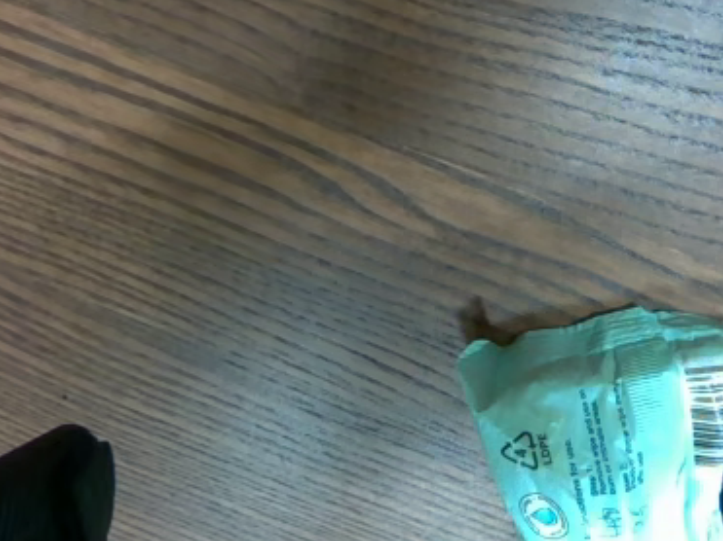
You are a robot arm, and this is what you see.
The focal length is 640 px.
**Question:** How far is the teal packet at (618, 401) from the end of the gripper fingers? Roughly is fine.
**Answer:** The gap is 3 inches.

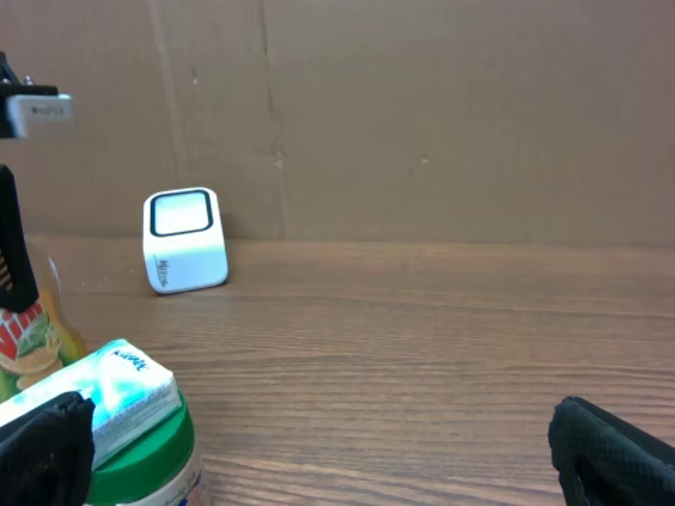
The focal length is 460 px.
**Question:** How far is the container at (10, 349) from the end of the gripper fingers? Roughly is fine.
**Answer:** The gap is 9 inches.

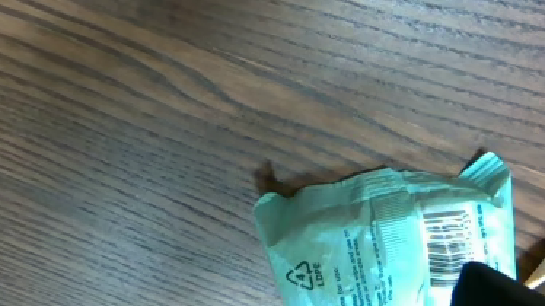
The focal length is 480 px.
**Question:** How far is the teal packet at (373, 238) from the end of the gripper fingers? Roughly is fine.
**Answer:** The gap is 3 inches.

